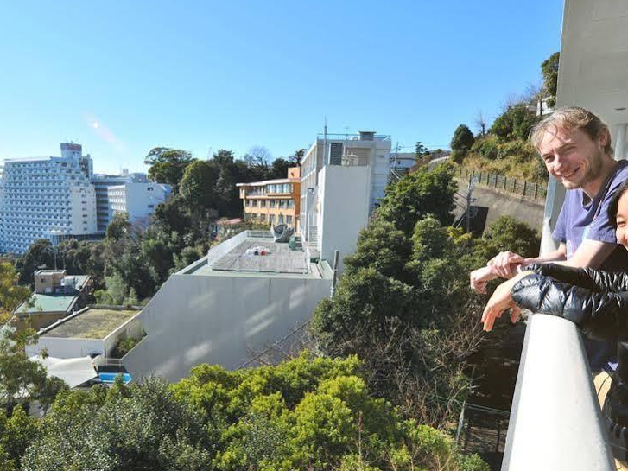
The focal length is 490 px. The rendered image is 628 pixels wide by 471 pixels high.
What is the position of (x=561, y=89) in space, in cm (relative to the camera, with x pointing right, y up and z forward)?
(267, 159, 616)

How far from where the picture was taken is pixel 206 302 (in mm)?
13352

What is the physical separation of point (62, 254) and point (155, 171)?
53.1ft

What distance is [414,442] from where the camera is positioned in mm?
6777

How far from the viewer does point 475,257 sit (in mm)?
12522

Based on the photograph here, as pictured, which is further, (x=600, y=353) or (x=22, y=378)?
(x=22, y=378)

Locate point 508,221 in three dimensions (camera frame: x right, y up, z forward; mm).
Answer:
(5055, 307, 14320)

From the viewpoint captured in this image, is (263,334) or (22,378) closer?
(22,378)

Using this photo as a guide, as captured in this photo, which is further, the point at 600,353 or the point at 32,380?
the point at 32,380

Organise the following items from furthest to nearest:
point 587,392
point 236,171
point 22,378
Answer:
1. point 236,171
2. point 22,378
3. point 587,392

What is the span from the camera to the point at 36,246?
40.5 meters

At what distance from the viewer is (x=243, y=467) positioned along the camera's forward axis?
534 centimetres

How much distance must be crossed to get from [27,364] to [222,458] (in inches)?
264

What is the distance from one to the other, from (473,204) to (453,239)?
6.73 metres

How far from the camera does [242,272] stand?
45.6 feet

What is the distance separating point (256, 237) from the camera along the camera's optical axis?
22.7m

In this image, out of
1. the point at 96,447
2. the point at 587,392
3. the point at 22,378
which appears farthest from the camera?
the point at 22,378

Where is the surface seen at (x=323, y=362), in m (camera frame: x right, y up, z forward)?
(0.12, -2.12, 8.14)

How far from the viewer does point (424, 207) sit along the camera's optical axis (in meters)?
17.0

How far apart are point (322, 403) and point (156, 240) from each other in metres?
25.1

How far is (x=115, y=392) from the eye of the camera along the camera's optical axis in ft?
22.7

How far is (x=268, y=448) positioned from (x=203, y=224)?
30945 millimetres

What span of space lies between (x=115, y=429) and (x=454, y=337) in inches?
278
